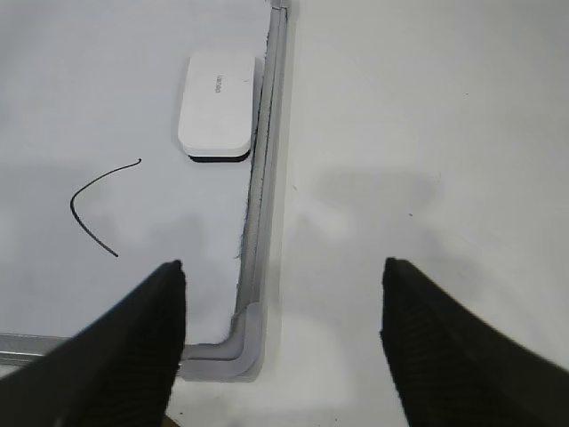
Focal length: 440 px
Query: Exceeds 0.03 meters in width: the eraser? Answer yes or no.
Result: Yes
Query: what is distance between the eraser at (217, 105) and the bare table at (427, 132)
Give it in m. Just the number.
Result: 0.195
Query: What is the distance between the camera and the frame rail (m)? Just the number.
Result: 0.363
